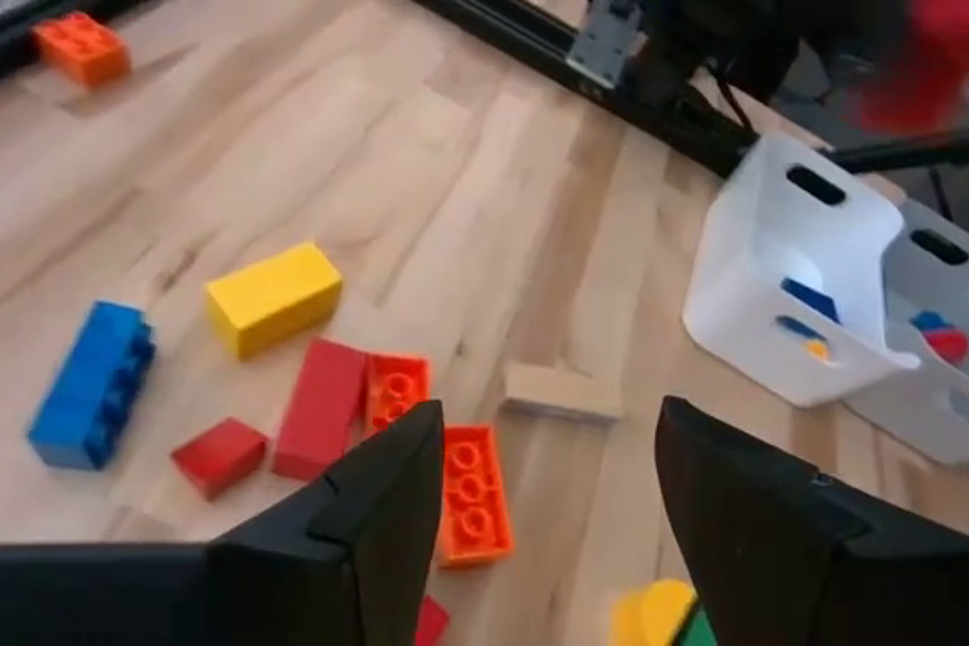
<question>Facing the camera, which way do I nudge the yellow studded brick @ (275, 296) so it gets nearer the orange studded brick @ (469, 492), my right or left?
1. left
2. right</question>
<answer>1</answer>
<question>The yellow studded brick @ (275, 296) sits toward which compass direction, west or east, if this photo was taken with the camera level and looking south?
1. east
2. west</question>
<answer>1</answer>
